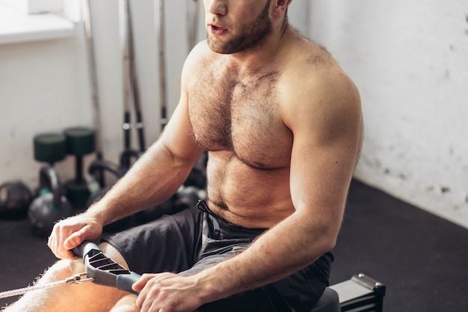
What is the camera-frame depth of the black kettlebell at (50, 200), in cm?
325.8
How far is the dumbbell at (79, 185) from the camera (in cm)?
352.5
